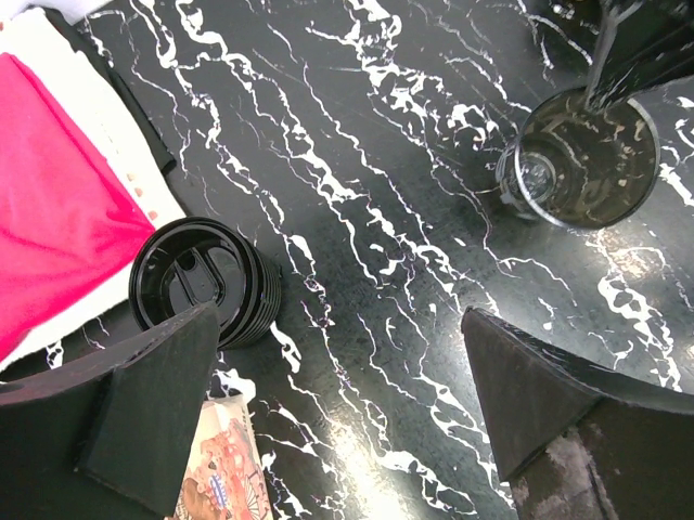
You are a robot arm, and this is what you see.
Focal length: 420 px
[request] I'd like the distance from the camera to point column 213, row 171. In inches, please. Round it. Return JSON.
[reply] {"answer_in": 15}
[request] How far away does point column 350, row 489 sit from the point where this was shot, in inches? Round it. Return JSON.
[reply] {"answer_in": 13}
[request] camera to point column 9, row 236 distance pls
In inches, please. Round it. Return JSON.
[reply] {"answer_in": 13}
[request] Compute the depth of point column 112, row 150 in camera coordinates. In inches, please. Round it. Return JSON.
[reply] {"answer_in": 14}
